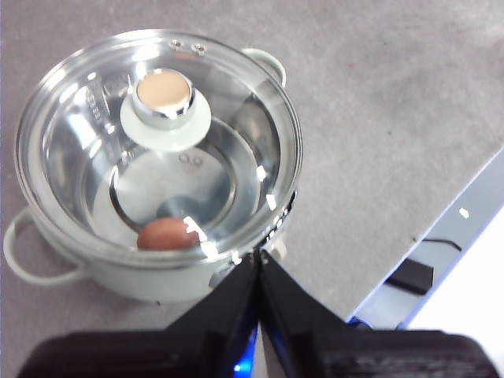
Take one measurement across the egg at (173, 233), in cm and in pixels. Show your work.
Physical size ≈ 5.5 cm
Edges: (138, 233), (197, 233)
Size in pixels = 197 − 138 = 59 px
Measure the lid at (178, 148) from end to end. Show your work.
Physical size ≈ 24.1 cm
Edges: (16, 148), (300, 148)
Size in pixels = 300 − 16 = 284 px
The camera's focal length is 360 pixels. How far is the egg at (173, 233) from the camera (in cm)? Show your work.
Depth = focal length × physical size / size in pixels = 360 × 5.5 / 59 = 33.6 cm
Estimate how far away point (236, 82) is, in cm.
37.8
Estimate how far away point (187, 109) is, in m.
0.27
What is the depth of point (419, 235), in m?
0.47
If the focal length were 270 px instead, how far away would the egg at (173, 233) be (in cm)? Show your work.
Depth = focal length × physical size / size in pixels = 270 × 5.5 / 59 = 25.2 cm
